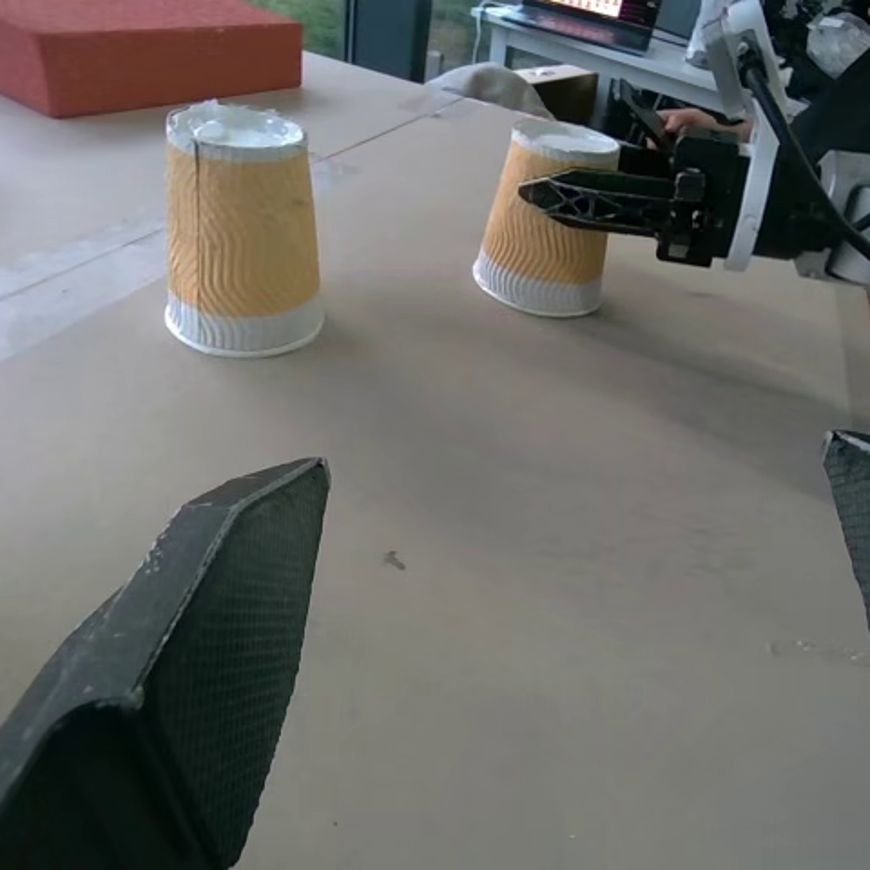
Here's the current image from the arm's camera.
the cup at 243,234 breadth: 2.2 inches
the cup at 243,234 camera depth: 11.1 inches
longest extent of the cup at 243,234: 3.9 inches
